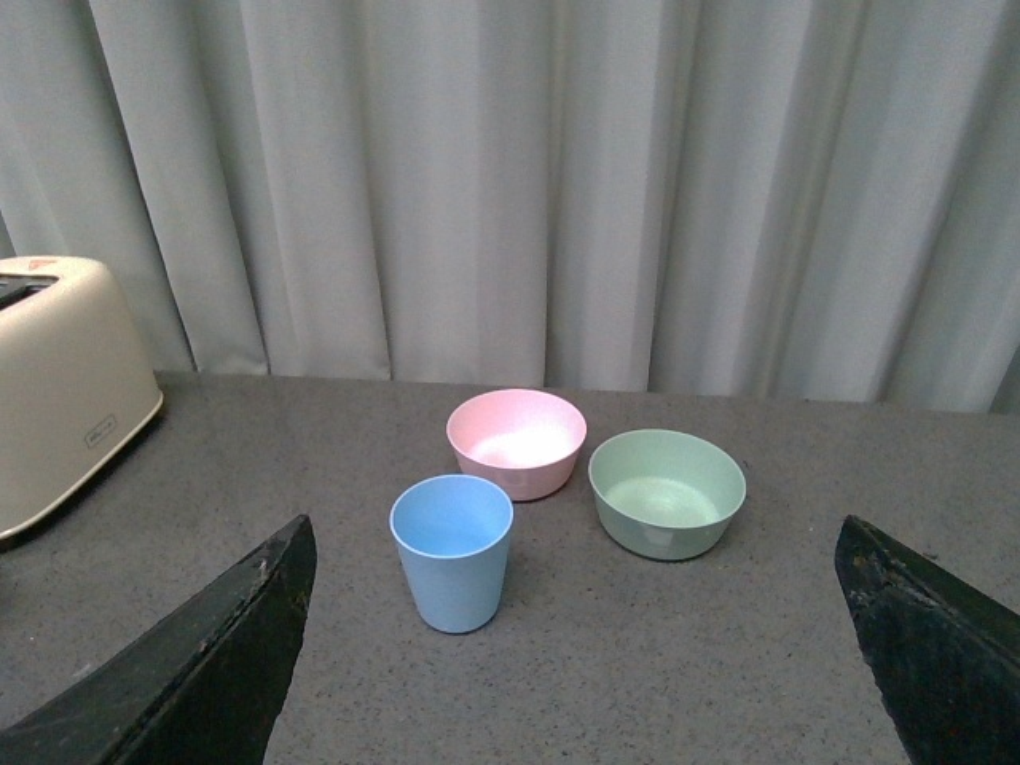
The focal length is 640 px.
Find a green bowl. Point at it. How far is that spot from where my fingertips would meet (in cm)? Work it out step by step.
Where the fingertips would meet: pixel (560, 532), depth ≈ 10.0 cm
Green bowl: pixel (671, 490), depth ≈ 53.9 cm
Ahead = object depth - fingertip depth = 53.9 - 10.0 = 43.9 cm
Right of the fingertips ≈ 12.9 cm
Down from the fingertips ≈ 6.2 cm
Total distance = √(ahead² + right² + down²) = √(43.9² + 12.9² + 6.2²) = 46.2 cm
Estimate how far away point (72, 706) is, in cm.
6.2
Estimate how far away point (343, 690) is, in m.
0.385
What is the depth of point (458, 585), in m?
0.387
